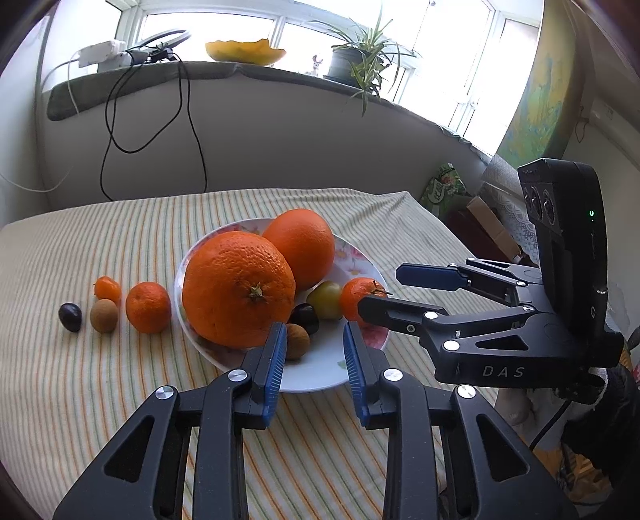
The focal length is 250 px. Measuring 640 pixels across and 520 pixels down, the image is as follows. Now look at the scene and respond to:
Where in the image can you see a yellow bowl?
(245, 51)

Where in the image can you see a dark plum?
(70, 317)

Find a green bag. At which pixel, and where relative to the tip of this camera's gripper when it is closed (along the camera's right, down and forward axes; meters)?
(444,188), offset (0.447, -0.299, 0.607)

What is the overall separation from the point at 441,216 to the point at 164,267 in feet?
2.797

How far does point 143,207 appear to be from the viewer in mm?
252

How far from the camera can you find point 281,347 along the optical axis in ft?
0.319

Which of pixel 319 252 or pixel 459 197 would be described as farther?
pixel 459 197

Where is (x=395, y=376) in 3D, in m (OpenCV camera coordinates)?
(0.026, 0.036, 0.071)

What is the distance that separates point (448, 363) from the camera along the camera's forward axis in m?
0.084

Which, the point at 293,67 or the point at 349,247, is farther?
the point at 293,67

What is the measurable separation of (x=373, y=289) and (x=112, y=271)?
23.6cm

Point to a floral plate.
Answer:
[320, 372]

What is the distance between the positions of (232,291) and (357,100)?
570 mm

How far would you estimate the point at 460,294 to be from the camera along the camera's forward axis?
11.66 inches

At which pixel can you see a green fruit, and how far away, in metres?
(325, 299), 0.189 metres

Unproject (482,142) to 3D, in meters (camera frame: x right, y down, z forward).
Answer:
(1.405, -1.029, 1.522)

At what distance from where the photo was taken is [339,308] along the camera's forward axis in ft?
0.612

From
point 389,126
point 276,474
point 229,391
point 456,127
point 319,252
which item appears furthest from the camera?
point 456,127

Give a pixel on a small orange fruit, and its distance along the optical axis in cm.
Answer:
(107, 289), 14.5 cm

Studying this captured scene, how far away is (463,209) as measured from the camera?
765 mm

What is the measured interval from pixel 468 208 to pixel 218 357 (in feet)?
2.797

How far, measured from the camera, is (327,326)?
19.1 cm

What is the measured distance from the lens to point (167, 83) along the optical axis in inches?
11.60
